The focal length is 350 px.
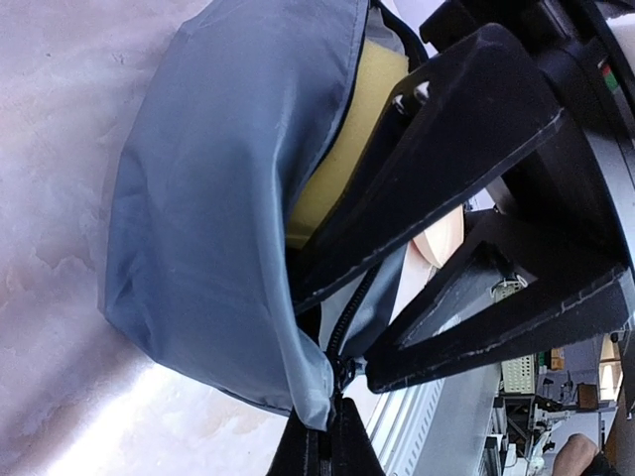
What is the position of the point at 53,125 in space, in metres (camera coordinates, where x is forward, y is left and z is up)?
(0.106, 0.105, 0.045)

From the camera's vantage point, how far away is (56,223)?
106mm

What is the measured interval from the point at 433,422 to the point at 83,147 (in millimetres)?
431

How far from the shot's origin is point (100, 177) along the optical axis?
12.3cm

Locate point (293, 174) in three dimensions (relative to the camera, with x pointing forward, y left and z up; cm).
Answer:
(7.6, 0.6, 1.4)

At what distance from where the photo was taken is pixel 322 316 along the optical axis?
0.292ft

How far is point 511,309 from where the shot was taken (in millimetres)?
71

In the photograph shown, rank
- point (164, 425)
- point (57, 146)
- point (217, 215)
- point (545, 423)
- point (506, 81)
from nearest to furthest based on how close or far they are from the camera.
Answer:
point (506, 81), point (217, 215), point (57, 146), point (164, 425), point (545, 423)

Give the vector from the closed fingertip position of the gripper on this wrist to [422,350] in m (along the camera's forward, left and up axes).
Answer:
(-0.012, -0.025, 0.023)

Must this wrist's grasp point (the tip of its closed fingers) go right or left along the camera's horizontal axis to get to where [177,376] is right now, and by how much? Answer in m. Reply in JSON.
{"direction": "left", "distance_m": 0.064}

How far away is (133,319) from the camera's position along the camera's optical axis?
11.7 centimetres

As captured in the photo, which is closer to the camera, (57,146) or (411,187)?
(411,187)

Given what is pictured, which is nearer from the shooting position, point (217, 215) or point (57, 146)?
point (217, 215)

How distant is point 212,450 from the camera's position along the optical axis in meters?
0.14

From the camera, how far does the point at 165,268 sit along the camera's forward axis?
94 mm

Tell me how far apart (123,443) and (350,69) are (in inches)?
6.21

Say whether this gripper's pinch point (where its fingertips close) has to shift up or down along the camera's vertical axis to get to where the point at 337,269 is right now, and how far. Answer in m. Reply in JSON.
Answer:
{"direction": "up", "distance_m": 0.045}

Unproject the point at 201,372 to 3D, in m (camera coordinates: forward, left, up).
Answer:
(0.102, 0.037, -0.042)

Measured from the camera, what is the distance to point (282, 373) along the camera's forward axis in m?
0.08

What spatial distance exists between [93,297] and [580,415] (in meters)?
3.85

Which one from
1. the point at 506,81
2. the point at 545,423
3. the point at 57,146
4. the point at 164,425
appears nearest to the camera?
the point at 506,81

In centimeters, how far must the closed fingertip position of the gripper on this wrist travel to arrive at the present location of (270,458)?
11.2

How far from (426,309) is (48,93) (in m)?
0.16

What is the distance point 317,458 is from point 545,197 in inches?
3.20

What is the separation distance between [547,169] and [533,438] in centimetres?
355.4

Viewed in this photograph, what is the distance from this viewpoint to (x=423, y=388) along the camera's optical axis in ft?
1.14

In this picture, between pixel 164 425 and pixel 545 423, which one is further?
pixel 545 423
